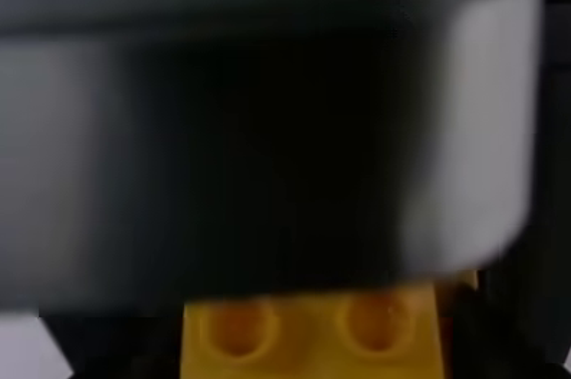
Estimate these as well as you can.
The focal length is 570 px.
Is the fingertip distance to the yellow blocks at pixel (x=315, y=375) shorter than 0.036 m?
Yes.
